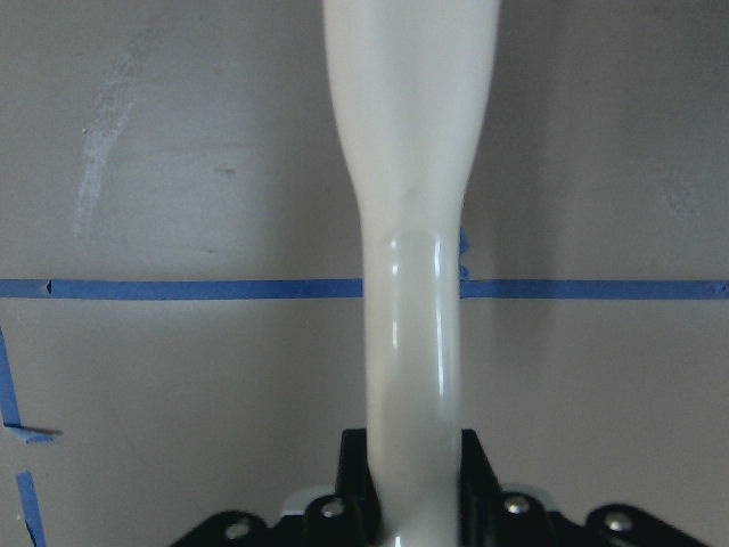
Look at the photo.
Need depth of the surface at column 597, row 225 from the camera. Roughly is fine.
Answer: 25 centimeters or so.
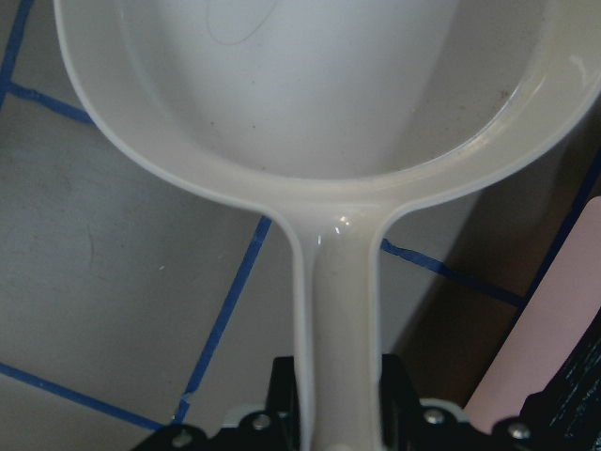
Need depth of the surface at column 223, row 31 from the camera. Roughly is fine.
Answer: 20 centimeters or so.
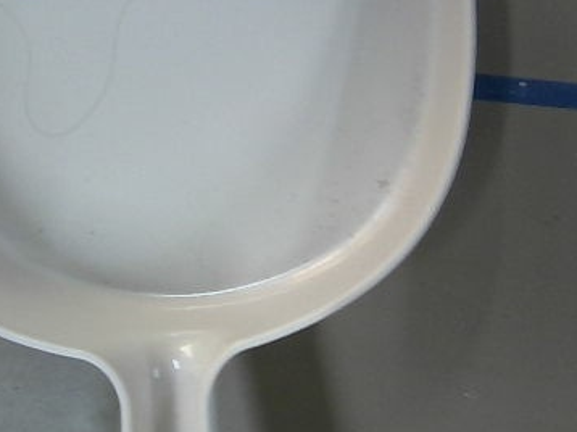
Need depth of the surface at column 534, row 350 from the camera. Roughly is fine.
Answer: 28 centimeters or so.
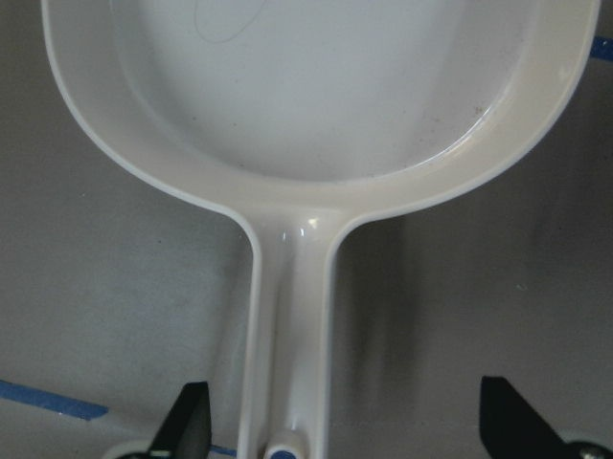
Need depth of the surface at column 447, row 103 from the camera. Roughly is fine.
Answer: 20 centimeters or so.
